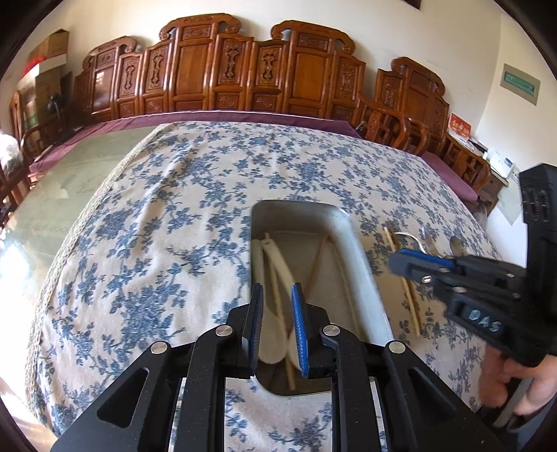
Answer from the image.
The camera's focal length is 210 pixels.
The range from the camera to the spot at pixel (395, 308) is 23.3 cm.
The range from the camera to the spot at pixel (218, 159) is 41.4 cm.
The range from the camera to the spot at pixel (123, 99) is 91.4 cm.
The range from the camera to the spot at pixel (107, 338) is 15.4 cm.
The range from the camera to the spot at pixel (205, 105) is 105.2 cm.
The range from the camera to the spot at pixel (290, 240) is 28.4 cm.
